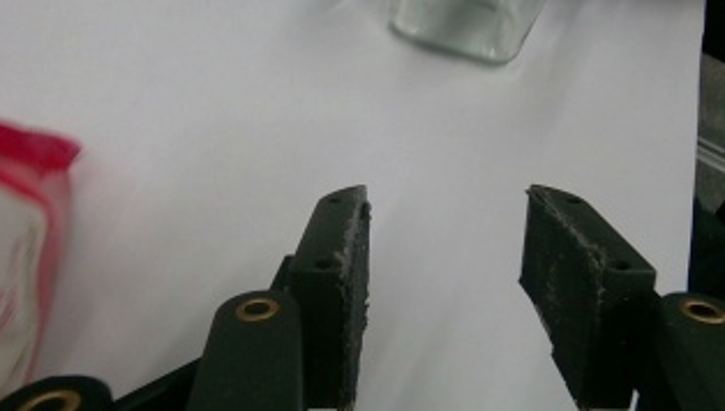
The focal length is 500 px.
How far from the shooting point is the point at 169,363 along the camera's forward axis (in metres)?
0.156

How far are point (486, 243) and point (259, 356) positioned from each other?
0.150m

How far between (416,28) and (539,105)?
75mm

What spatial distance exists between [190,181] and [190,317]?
54mm

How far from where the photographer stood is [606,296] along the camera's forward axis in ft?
0.236

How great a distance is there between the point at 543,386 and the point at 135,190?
161mm

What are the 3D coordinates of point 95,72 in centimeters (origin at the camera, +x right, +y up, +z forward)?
(-11.1, 5.6, 21.6)

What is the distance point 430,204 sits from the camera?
0.205m

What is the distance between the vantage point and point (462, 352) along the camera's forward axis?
172mm

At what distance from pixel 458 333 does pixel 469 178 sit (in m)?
0.072

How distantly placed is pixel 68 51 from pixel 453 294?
0.624ft

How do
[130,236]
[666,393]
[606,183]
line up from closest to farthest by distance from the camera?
[666,393]
[130,236]
[606,183]

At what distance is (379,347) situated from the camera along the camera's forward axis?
0.553 feet

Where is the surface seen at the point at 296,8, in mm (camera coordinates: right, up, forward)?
(-34, 104, 264)

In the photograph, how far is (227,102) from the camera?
218 mm

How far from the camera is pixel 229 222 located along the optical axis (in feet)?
0.611

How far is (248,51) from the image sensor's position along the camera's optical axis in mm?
238

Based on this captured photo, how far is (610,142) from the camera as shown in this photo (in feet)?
0.810

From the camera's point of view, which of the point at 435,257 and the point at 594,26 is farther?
the point at 594,26

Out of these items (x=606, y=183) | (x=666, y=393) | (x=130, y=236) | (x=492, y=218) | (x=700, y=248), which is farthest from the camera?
(x=700, y=248)

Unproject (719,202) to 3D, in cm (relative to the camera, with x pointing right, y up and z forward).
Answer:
(95.6, 0.9, 125.9)

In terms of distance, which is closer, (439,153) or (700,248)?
(439,153)

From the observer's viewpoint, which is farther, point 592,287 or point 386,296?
point 386,296
